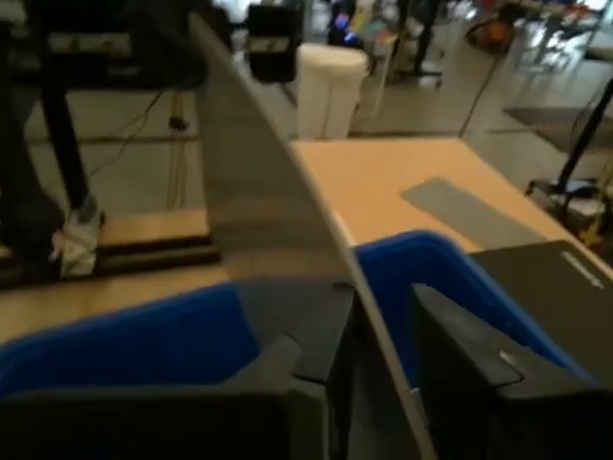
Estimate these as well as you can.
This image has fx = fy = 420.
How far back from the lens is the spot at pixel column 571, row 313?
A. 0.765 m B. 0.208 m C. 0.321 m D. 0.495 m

A. 0.765 m

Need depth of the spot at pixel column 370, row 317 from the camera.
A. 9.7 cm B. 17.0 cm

A. 9.7 cm

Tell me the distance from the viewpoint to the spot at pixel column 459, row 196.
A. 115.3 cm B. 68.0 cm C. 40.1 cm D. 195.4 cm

A. 115.3 cm

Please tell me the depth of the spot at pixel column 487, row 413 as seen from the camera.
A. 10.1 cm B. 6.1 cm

B. 6.1 cm

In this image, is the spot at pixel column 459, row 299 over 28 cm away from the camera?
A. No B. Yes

B. Yes

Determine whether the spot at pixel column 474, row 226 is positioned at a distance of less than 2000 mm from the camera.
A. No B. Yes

B. Yes

